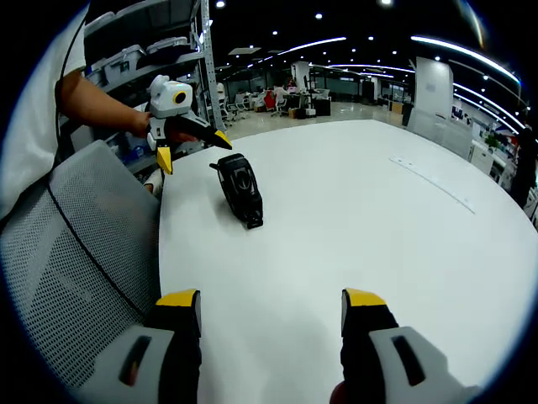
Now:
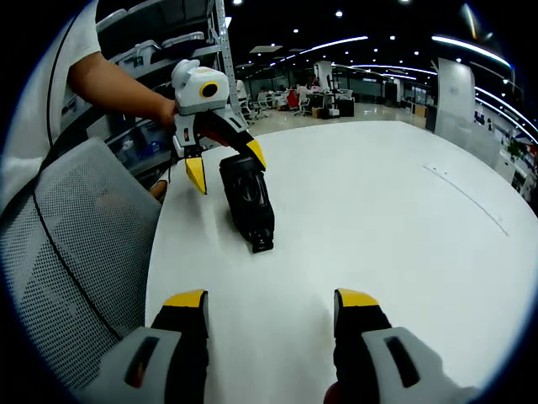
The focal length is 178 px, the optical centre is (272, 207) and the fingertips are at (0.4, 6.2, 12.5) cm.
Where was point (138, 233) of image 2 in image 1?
[142, 227]
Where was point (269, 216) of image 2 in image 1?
[258, 201]
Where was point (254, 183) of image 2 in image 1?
[247, 175]
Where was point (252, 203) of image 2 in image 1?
[246, 190]
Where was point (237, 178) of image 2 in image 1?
[234, 171]
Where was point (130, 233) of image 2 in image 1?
[134, 228]
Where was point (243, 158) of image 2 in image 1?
[237, 157]
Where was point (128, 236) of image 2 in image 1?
[132, 230]
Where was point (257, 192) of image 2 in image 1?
[249, 182]
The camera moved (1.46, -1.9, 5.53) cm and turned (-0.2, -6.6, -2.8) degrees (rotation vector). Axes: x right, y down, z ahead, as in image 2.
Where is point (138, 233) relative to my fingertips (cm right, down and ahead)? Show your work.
In image 1: (142, 227)
Lens distortion: too large to triangulate
Depth by eye ≈ 21.7 cm
Right of the camera ≈ -20.9 cm
Down from the camera ≈ 4.1 cm
Offset = (right, down, depth) - fingertips = (-20.9, 4.1, 21.7) - (0.4, 6.2, 12.5) = (-21.3, -2.1, 9.2) cm
Is that point where the fingertips would close? no
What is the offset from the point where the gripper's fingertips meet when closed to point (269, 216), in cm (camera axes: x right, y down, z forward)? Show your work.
In image 1: (258, 201)
Lens distortion: small
Without the rotation = (258, 201) rotated by (0.2, 6.6, 2.8) degrees = (279, 200)
Parallax in y = 200 - 216 = -16 px
Pixels from centre = 200 - 207 = -7 px
Depth = (focal length × move down - pixels from centre × move ahead) / parallax = (178 × (-1.9) - (-7) × 5.53) / (-16) = (-338.2 - (-38.71)) / (-16) = -299.49 / (-16) = 18.7 cm
Right of the camera = (x - centre x) × depth / focal length = (269 - 272) × 18.7 / 178 = -0.3 cm
Down from the camera = (y - centre y) × depth / focal length = (216 - 207) × 18.7 / 178 = 0.9 cm
Offset = (right, down, depth) - fingertips = (-0.3, 0.9, 18.7) - (0.4, 6.2, 12.5) = (-0.7, -5.3, 6.2) cm
Is that point where the fingertips would close? no
